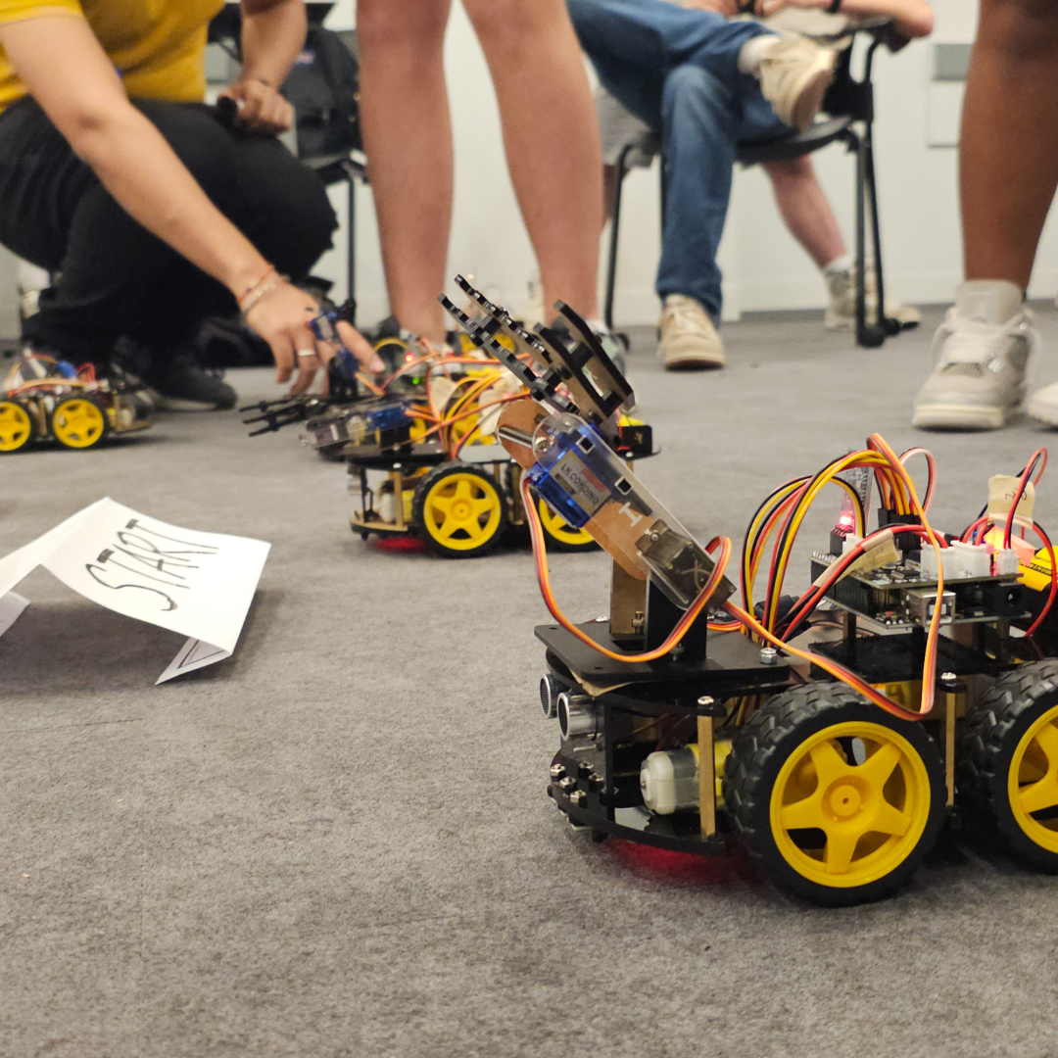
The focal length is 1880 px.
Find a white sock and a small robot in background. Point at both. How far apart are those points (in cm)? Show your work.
White sock: at (988, 301), depth ≈ 176.0 cm
Small robot in background: at (427, 447), depth ≈ 143.7 cm
Offset in the image plane ≈ 53.0 cm
Depth offset = 176.0 − 143.7 = 32.3 cm
Straight-line distance = √(offset in the image plane² + depth offset²) = √(53.0² + 32.3²) = 62.1 cm
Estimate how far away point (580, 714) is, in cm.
99.3
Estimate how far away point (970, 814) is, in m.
0.991
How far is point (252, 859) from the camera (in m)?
1.011
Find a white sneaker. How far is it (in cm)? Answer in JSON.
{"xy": [976, 368], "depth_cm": 175.0}
